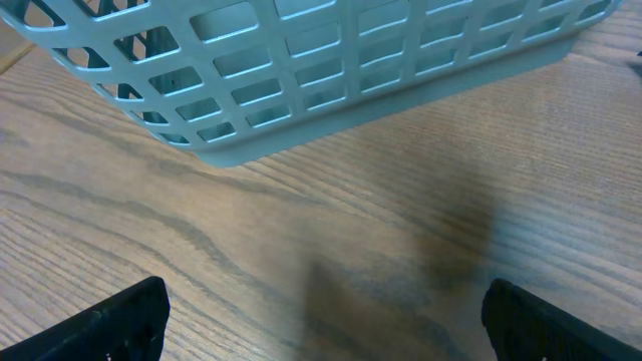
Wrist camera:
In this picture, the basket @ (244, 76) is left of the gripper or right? left
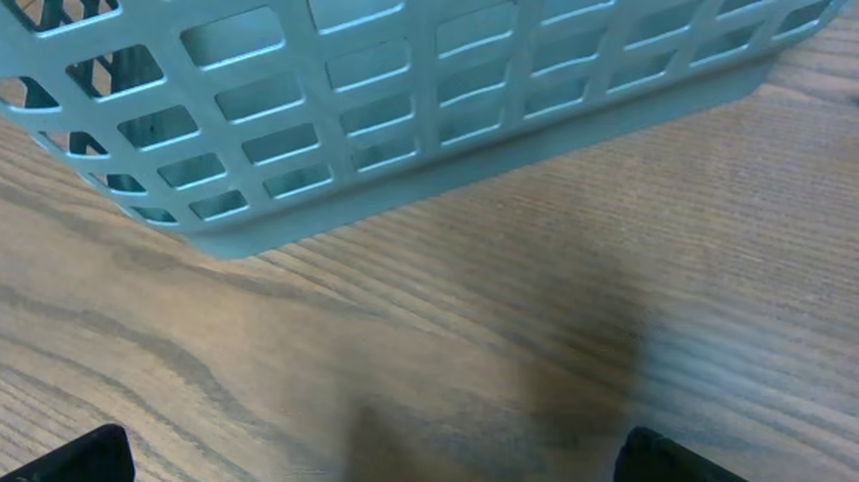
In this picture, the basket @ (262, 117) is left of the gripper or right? left
